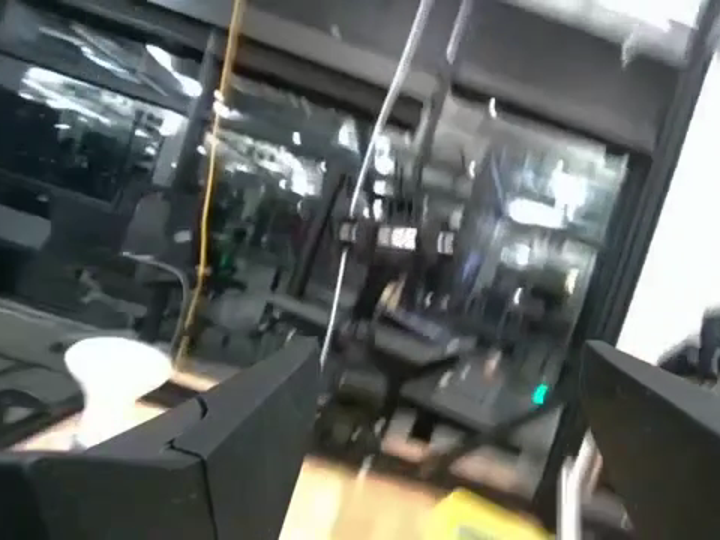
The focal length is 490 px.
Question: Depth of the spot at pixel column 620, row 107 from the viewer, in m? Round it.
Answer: 2.81m.

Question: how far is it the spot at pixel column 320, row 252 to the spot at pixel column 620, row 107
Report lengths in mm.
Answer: 2396mm.

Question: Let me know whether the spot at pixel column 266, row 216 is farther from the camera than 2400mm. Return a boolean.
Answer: True

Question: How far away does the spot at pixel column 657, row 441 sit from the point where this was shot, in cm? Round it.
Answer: 7cm.

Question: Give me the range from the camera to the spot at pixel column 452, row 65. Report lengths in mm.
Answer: 2984mm.

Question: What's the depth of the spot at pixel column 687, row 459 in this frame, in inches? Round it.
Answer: 3in.

